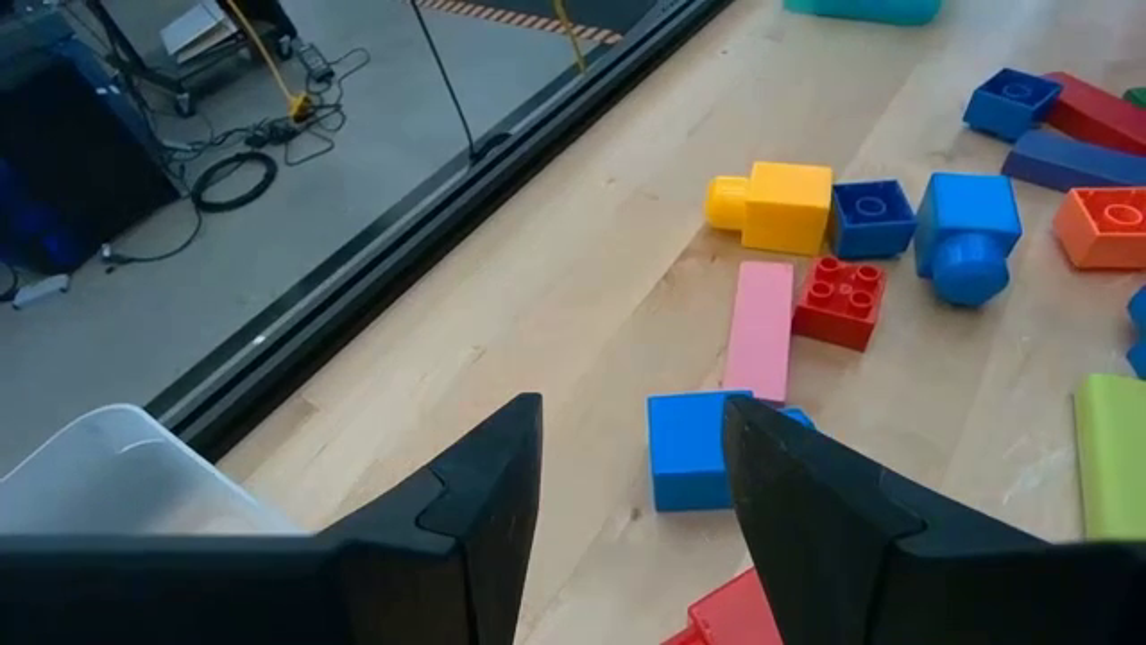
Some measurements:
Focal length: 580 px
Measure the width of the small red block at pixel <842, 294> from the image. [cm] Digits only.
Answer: 3.1
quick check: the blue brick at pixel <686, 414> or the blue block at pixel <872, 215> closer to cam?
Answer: blue brick
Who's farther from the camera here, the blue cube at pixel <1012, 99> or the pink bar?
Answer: blue cube
